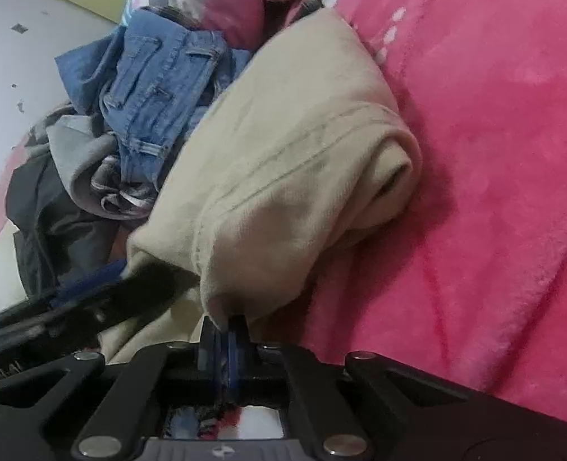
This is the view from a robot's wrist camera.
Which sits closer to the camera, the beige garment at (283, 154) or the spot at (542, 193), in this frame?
The spot at (542, 193).
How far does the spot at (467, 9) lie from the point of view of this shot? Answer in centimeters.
15.3 cm.
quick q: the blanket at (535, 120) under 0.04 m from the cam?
Nope.
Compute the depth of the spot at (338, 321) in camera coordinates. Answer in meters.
0.146 m.
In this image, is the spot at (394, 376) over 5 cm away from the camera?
Yep.
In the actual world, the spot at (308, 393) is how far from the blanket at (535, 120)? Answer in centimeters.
9.2 cm.
